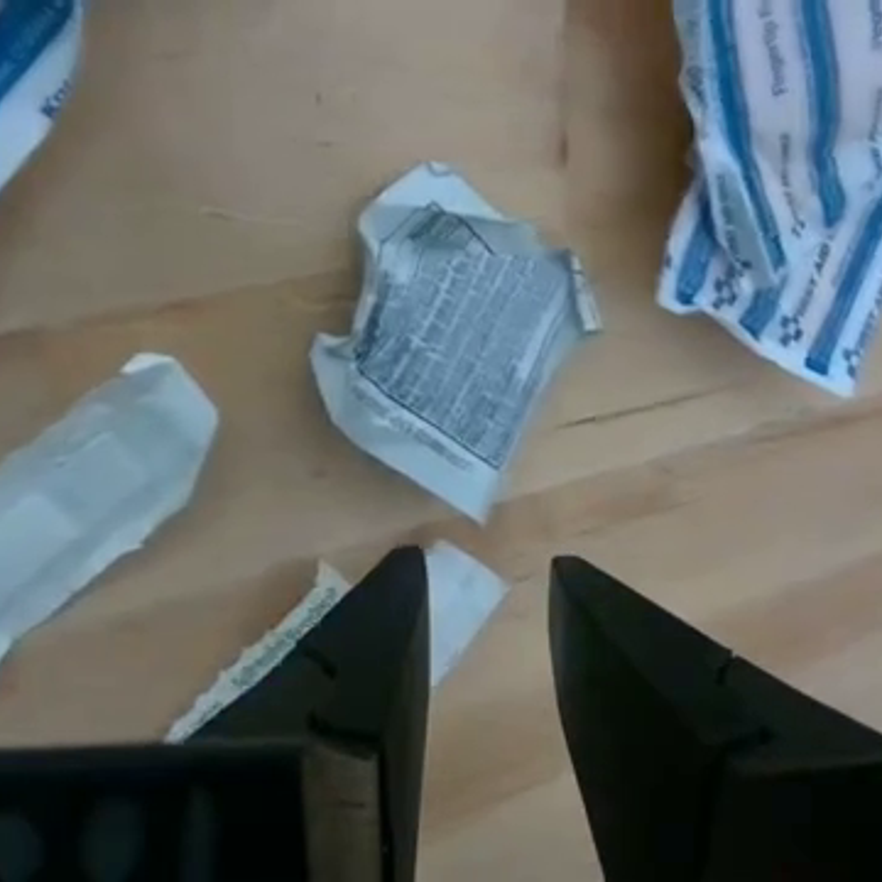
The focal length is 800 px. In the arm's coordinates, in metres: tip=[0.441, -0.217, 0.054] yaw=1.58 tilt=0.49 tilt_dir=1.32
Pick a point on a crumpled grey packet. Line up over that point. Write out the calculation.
Crumpled grey packet: at (456, 331)
Going straight down, the gripper lands at: (400, 485)
Offset right in the image ~ 0.008 m
Offset up in the image ~ 0.027 m
Image right, in the arm's axes = (cos(yaw), sin(yaw)) = (cos(1.58), sin(1.58)) = (-0.009, 1.000)
Image up, in the arm's axes = (-sin(yaw), cos(yaw)) = (-1.000, -0.009)
Move = offset right * image right + offset up * image up = 0.008 * (-0.009, 1.000) + 0.027 * (-1.000, -0.009) = (-0.027, 0.008) m
New position = tip + move = (0.441, -0.217) + (-0.027, 0.008) = (0.414, -0.209) m
Distance to move = sqrt((-0.027)**2 + 0.008**2) = 0.028 m
Lined up before moving (within 0.02 m)? 0.028 >= 0.02, so no
